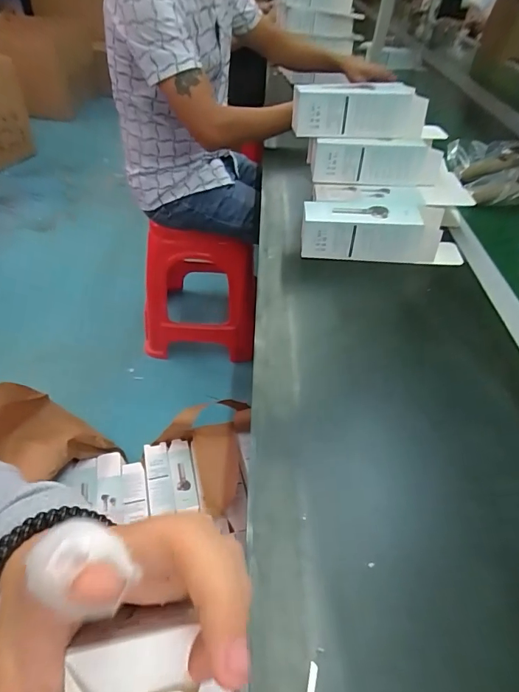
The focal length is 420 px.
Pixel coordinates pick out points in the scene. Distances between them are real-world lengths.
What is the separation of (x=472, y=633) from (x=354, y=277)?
0.420 metres

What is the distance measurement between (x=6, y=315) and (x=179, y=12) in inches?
59.49

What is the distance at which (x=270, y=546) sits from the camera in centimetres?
32.1

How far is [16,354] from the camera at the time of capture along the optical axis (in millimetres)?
1869

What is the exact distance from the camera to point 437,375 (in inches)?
18.02

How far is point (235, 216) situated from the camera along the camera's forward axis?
1.093 m

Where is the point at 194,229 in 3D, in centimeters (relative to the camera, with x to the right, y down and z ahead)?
(-17.9, -32.4, 116.9)

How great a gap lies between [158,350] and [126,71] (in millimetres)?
805

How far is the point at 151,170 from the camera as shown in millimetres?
1075

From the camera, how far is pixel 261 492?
0.356m

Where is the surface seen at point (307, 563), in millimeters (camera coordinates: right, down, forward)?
(36, 163, 316)

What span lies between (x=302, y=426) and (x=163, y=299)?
3.408ft

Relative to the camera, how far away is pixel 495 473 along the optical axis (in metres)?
0.377

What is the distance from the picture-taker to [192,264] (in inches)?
66.32

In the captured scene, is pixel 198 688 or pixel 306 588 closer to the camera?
pixel 198 688

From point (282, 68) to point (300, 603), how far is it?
4.897ft

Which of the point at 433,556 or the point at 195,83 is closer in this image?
the point at 433,556

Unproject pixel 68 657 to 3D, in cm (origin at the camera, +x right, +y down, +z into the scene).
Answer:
(-6.8, 11.1, 15.0)

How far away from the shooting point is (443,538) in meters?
0.329

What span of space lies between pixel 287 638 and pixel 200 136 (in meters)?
0.911

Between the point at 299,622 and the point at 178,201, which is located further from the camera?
the point at 178,201

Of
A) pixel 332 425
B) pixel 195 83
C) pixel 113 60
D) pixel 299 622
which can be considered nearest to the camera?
pixel 299 622

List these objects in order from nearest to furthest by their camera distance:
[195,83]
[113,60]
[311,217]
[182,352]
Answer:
[311,217] < [195,83] < [113,60] < [182,352]
